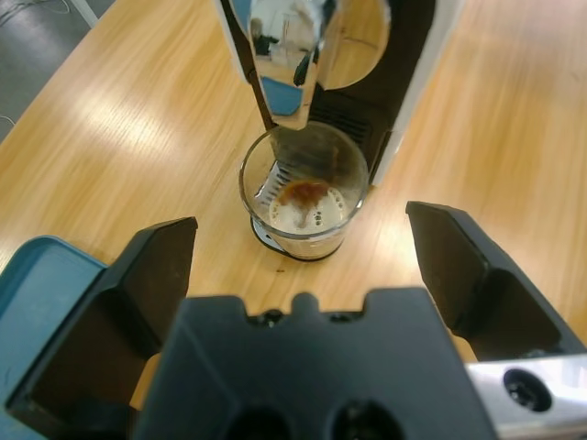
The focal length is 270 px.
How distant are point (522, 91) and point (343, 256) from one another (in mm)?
264

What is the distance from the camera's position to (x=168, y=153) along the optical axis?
0.946ft

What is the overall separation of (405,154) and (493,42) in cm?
18.3

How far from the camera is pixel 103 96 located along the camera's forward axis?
314 millimetres

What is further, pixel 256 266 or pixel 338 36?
pixel 256 266

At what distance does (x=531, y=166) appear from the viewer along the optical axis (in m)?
0.261

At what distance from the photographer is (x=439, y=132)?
10.87 inches

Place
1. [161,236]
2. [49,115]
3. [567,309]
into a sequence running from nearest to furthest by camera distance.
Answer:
[161,236] → [567,309] → [49,115]

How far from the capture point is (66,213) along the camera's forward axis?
27.7 cm

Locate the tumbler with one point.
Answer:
[304,196]

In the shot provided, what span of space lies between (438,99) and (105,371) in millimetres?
344

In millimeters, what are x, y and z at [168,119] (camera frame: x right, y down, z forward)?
(-145, -130, 300)

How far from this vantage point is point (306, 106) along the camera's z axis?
4.52 inches

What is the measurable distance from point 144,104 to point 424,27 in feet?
1.032

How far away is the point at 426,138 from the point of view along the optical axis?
27.5 centimetres

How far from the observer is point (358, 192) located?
6.15 inches

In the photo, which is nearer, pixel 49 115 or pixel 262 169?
pixel 262 169

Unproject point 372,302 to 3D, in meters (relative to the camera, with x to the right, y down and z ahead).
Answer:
(0.015, 0.013, 0.055)
